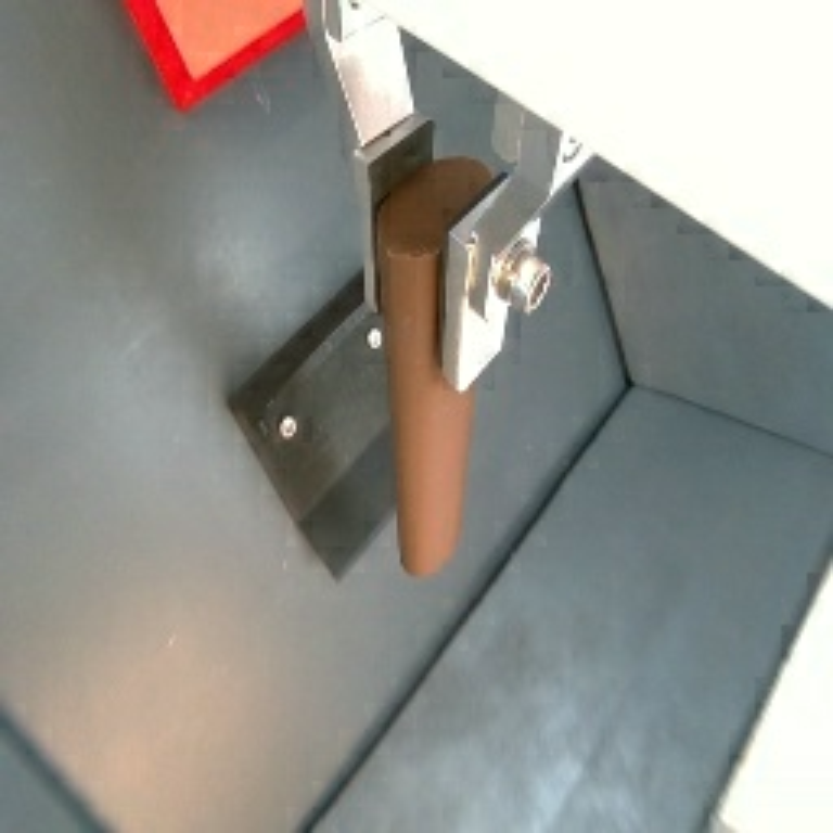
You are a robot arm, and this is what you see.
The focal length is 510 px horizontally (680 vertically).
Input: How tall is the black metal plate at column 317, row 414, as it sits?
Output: I'd say 6.8 cm.
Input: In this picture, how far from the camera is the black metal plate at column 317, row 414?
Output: About 33.7 cm.
